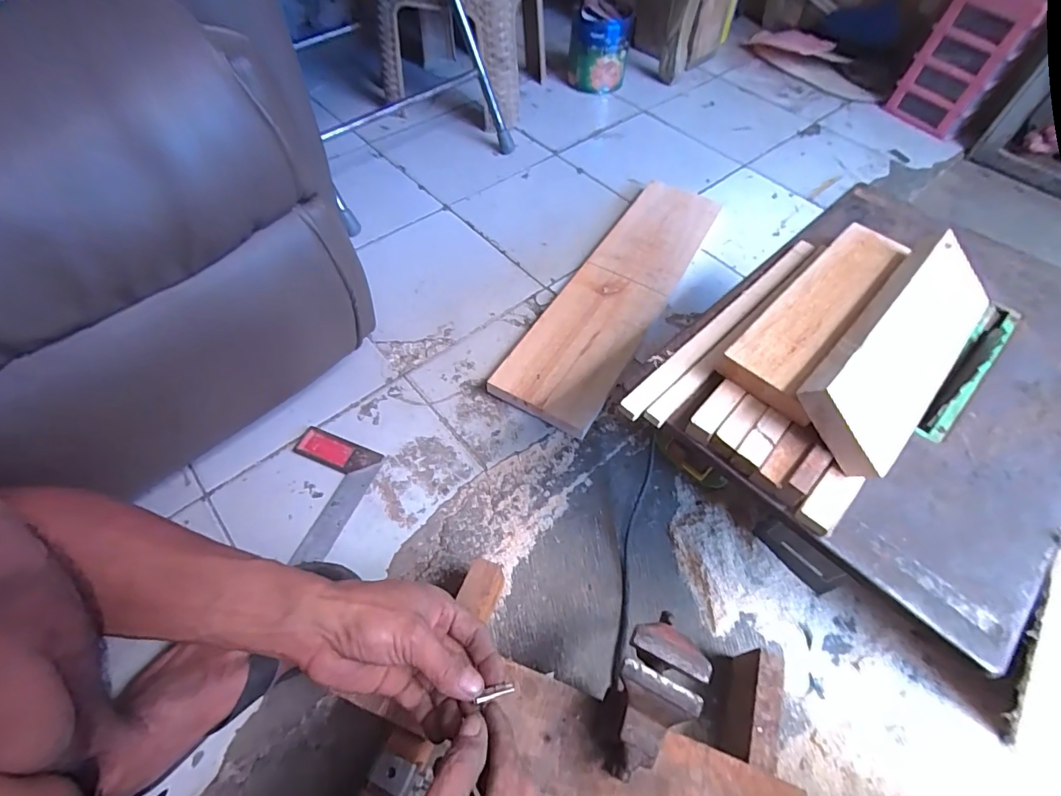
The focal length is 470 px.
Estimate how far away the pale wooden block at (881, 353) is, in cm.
40.0
